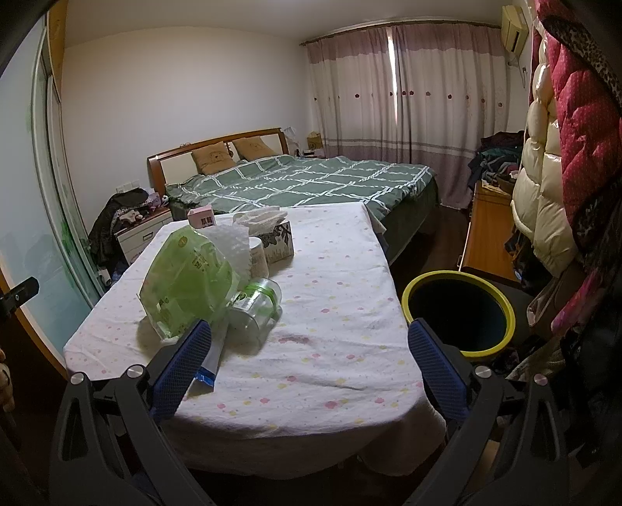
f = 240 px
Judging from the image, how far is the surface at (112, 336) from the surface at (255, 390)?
about 1.0 feet
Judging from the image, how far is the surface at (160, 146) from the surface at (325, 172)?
about 6.0 feet
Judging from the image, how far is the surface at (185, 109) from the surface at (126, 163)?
about 3.0 feet
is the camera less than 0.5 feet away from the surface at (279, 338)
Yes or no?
no
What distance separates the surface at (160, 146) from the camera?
about 6.7 feet
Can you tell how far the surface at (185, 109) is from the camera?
about 6.9 feet
